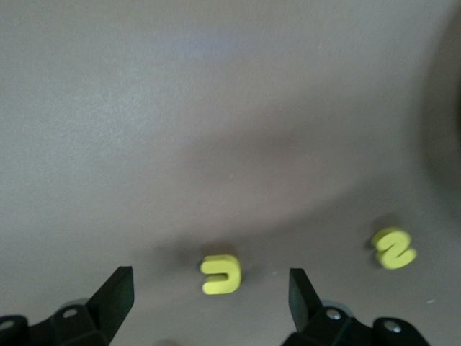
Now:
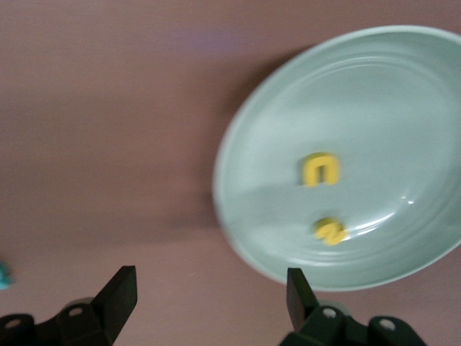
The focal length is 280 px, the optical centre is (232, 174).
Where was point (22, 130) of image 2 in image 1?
[211, 154]
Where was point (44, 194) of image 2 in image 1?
[236, 233]
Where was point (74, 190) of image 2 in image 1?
[273, 216]
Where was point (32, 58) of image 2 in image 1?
[221, 63]
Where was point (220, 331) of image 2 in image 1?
out of view
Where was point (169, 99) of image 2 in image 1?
[375, 60]
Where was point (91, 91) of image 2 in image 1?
[286, 80]
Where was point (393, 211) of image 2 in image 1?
out of view
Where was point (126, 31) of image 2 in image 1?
[319, 0]
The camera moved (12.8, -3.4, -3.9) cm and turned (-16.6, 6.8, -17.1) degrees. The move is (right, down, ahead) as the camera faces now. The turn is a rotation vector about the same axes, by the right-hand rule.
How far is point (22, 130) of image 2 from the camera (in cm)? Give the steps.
In image 1: (211, 154)
Lens distortion: small
Without the rotation = (211, 154) rotated by (16.6, -6.8, 17.1) degrees = (195, 57)
Disparity in x = 195 - 22 = 173 px
Pixels from centre = 195 - 232 = -37 px
Depth = (focal length · move right - pixels from centre · move ahead) / disparity = (280 · 12.8 - (-37) · (-3.9)) / 173 = (3584 - 144.3) / 173 = 3439.7 / 173 = 19.9 cm
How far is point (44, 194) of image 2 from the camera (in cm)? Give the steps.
In image 1: (236, 233)
Lens distortion: small
Without the rotation = (236, 233) rotated by (16.6, -6.8, 17.1) degrees = (198, 146)
Disparity in x = 198 - 44 = 154 px
Pixels from centre = 198 - 232 = -34 px
Depth = (focal length · move right - pixels from centre · move ahead) / disparity = (280 · 12.8 - (-34) · (-3.9)) / 154 = (3584 - 132.6) / 154 = 3451.4 / 154 = 22.4 cm
